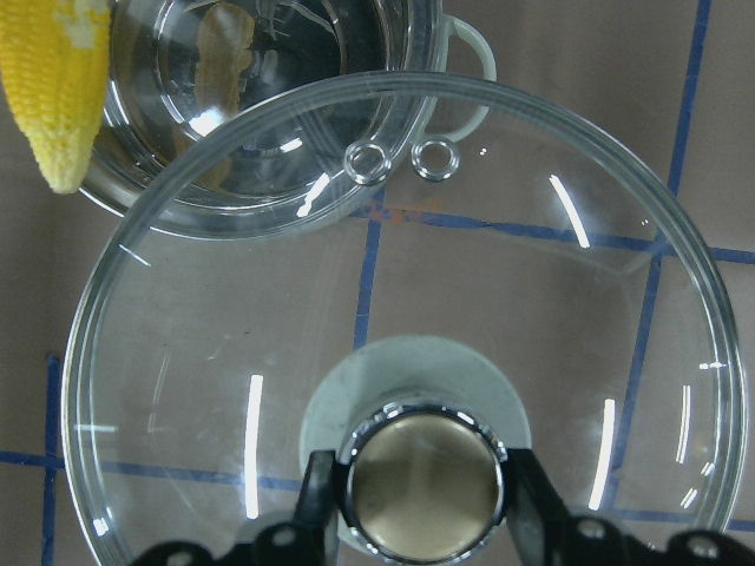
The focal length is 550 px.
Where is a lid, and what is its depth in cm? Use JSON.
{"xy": [507, 282], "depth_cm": 44.7}
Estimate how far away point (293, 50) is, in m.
0.383
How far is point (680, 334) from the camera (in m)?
0.459
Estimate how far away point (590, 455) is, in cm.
47.1
